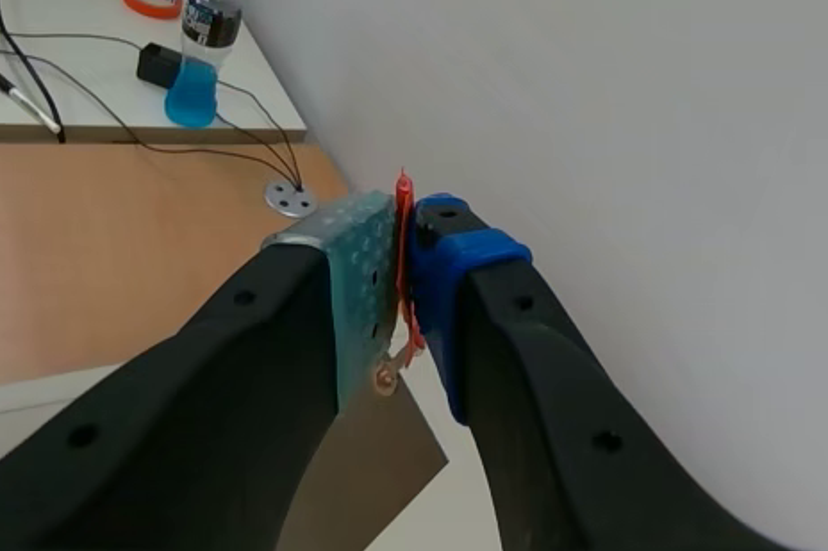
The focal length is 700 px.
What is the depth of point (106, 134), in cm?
91.4
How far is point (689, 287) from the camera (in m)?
0.633
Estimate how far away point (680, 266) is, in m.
0.637
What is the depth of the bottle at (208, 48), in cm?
91.3
